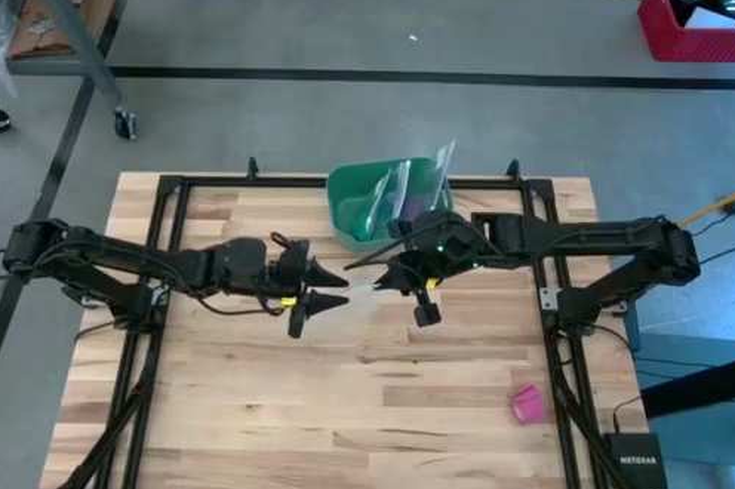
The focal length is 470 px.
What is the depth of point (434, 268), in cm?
73.5
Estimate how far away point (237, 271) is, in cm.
70.9
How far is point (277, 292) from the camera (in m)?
0.790
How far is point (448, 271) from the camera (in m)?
0.734
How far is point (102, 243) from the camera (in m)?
0.703
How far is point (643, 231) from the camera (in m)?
0.651
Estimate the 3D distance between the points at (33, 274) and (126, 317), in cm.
23.7
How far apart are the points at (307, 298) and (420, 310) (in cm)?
18.5
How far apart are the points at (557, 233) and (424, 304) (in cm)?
22.3
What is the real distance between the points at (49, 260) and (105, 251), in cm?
7.4
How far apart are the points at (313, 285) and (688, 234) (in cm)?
59.6
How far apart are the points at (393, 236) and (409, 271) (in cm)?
9.0
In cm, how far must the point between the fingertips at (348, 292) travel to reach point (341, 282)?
2.3
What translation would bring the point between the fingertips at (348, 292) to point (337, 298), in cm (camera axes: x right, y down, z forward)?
-2.0, 0.8, -2.5
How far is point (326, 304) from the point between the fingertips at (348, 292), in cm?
4.9
